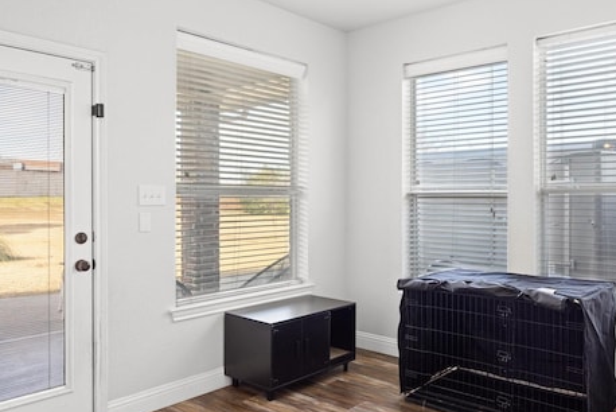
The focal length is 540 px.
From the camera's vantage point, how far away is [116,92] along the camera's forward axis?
3.18 meters

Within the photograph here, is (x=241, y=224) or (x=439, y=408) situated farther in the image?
(x=241, y=224)

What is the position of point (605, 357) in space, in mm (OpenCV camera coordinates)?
(1613, 821, 2796)

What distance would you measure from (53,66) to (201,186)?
114 cm

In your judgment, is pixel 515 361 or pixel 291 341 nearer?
pixel 515 361

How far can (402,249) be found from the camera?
14.0 feet

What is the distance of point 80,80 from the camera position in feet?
9.95

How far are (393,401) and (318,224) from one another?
5.18 feet

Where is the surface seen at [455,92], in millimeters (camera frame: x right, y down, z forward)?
(1121, -863, 3995)

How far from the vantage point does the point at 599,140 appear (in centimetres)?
324

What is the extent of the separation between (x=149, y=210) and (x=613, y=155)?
9.41 feet

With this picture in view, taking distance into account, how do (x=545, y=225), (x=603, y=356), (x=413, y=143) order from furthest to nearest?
(x=413, y=143), (x=545, y=225), (x=603, y=356)

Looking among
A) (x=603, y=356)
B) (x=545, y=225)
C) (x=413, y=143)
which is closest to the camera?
(x=603, y=356)

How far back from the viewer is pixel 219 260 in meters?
3.81

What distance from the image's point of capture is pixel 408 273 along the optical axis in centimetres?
430

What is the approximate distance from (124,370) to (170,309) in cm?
43

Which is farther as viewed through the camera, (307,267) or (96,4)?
(307,267)

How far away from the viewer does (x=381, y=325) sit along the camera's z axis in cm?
440

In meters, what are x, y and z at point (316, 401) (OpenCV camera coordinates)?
(0.06, 1.22, 3.39)

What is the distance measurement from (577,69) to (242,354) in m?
2.86

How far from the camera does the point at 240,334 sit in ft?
11.9

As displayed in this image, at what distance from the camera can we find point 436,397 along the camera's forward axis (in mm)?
3248

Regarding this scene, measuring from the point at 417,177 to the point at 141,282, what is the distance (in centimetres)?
220
